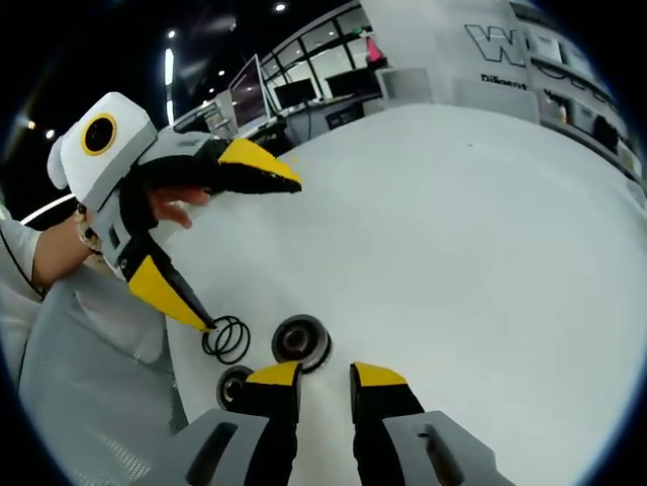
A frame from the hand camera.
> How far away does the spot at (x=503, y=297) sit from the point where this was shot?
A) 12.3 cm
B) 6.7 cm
A
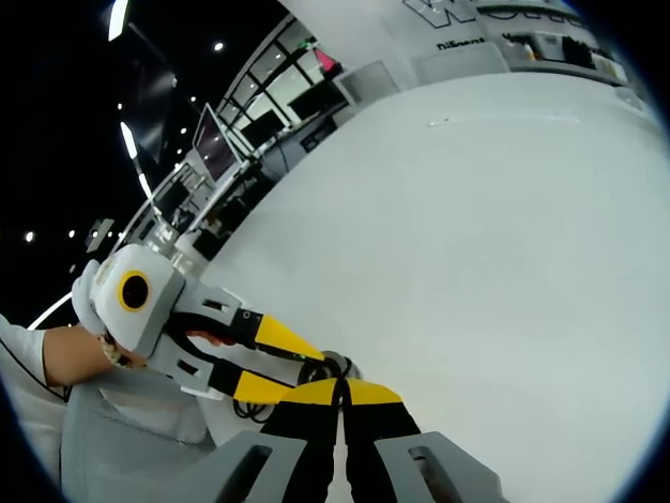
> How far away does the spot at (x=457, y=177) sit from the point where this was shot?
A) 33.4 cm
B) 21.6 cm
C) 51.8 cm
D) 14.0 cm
B
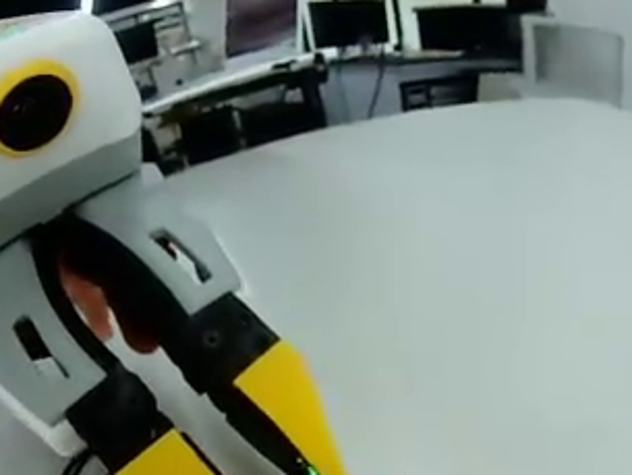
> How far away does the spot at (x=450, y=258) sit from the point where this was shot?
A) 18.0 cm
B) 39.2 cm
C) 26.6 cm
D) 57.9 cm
C
